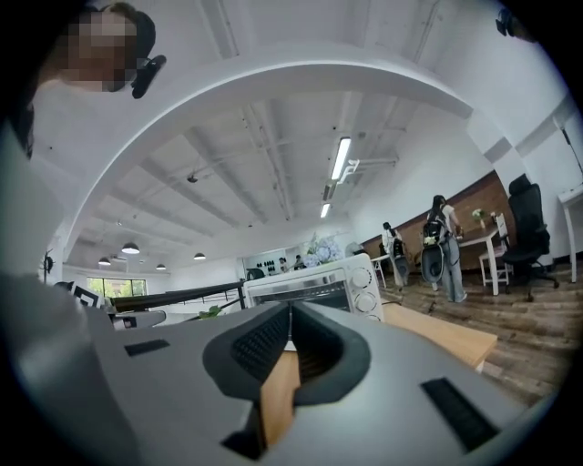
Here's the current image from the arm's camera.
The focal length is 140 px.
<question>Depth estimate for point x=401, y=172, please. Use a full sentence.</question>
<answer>Point x=401, y=172 is at a depth of 2.65 meters.</answer>
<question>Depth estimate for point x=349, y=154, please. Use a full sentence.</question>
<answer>Point x=349, y=154 is at a depth of 2.96 meters.</answer>
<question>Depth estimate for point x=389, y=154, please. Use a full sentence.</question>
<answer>Point x=389, y=154 is at a depth of 2.83 meters.</answer>
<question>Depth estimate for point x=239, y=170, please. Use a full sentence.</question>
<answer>Point x=239, y=170 is at a depth of 3.21 meters.</answer>
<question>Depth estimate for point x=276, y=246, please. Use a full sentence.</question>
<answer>Point x=276, y=246 is at a depth of 5.94 meters.</answer>
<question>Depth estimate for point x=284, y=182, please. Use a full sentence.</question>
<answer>Point x=284, y=182 is at a depth of 3.73 meters.</answer>
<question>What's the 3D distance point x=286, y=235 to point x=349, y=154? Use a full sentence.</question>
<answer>From point x=286, y=235 to point x=349, y=154 it is 4.11 meters.</answer>
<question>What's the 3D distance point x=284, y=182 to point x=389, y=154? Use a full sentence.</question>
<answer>Measured point to point, point x=284, y=182 and point x=389, y=154 are 2.95 meters apart.</answer>
